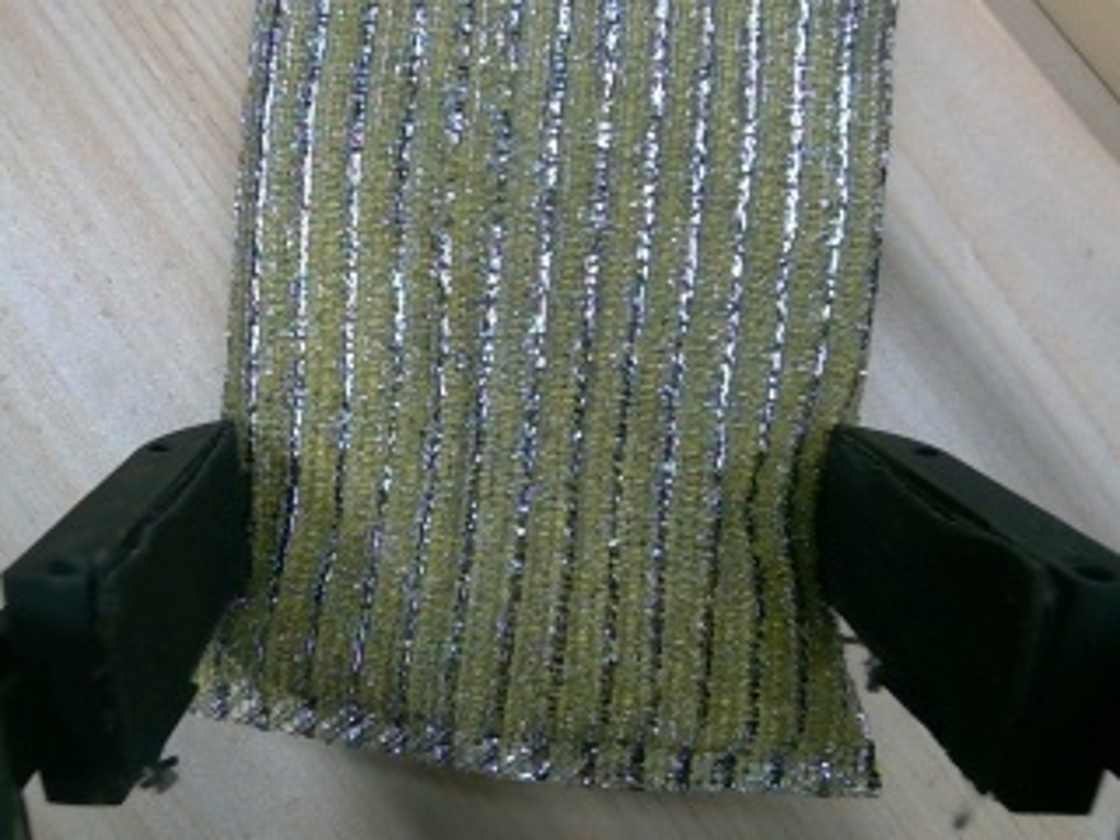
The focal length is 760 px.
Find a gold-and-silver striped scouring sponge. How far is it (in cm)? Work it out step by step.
Location: (561, 201)
Edges: (229, 382), (855, 397)
Apparent size = √((855 − 229)² + (397 − 382)²) = 626 px
Actual size ≈ 7.6 cm
Distance from the camera = focal length × actual size ÷ apparent size = 760 × 7.6 ÷ 626 = 9.2 cm
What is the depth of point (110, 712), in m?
0.06
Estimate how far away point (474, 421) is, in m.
0.09
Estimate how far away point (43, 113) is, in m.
0.12
